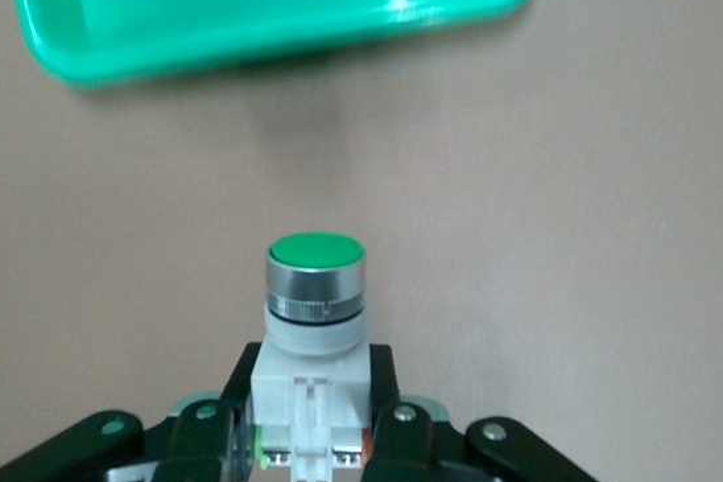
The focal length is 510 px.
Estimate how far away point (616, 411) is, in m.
0.280
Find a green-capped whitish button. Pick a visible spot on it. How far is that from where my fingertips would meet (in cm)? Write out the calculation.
Where the fingertips would meet: pixel (317, 394), depth ≈ 16.4 cm
Green-capped whitish button: pixel (317, 248), depth ≈ 13.1 cm
Forward = object depth - fingertip depth = 13.1 - 16.4 = -3.3 cm
Right of the fingertips ≈ 0.2 cm
Down from the fingertips ≈ -5.0 cm
Straight-line distance = sqrt(forward^2 + right^2 + down^2) = sqrt((-3.3)^2 + 0.2^2 + (-5.0)^2) = 6.0 cm
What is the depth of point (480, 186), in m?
0.265
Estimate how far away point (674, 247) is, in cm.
26.1
